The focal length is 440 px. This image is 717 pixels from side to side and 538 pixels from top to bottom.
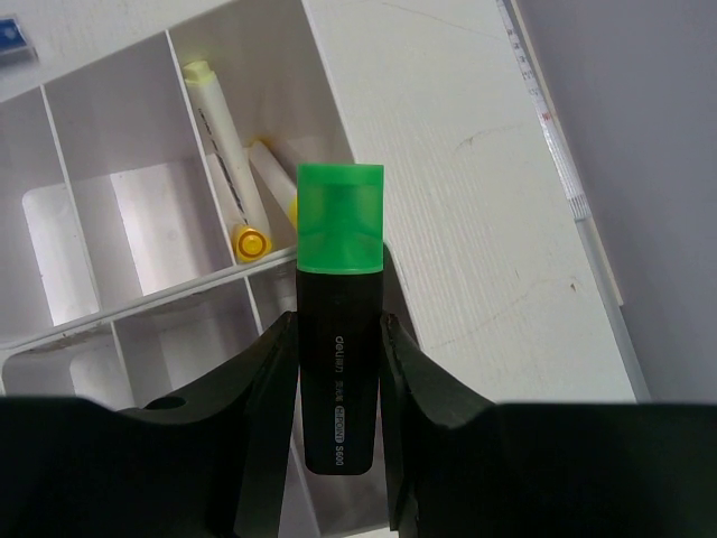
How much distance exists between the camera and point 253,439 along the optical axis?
7.9 cm

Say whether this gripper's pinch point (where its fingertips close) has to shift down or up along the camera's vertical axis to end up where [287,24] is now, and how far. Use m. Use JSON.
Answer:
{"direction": "up", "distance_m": 0.111}

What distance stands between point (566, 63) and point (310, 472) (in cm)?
35.5

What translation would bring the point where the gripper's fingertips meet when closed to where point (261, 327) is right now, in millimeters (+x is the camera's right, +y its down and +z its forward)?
(-28, 2, 5)

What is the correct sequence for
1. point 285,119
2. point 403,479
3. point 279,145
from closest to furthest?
point 403,479, point 285,119, point 279,145

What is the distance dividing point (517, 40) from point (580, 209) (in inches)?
5.80

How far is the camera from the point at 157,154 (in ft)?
0.805

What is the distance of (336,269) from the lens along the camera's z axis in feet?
0.419

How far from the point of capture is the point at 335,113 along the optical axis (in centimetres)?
15.5

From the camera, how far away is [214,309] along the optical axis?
0.789 ft

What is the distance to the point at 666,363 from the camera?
0.336 meters

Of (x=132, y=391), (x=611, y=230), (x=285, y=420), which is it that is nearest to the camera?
(x=285, y=420)

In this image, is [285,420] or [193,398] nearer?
[193,398]

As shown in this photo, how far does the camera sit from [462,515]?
47 millimetres

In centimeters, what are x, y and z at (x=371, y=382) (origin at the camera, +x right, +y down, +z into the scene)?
(0.4, 3.4, 14.0)

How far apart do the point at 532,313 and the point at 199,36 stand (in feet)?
0.874

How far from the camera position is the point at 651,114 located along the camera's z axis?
0.967ft

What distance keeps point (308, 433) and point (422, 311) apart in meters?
0.163

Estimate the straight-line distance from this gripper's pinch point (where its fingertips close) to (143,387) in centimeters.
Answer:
9.0

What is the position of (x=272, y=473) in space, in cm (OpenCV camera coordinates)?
(-1.9, 4.4, 9.8)

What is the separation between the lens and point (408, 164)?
0.308m

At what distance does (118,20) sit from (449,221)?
24.9cm

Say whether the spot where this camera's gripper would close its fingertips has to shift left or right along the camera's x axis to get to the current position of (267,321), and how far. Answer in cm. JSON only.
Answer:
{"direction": "left", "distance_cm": 2.7}

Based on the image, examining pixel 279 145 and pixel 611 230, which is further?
pixel 611 230

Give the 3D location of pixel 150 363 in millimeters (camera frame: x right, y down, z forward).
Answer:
(-97, 41, 203)

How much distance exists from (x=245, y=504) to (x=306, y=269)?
0.069m

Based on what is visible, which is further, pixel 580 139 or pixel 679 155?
pixel 580 139
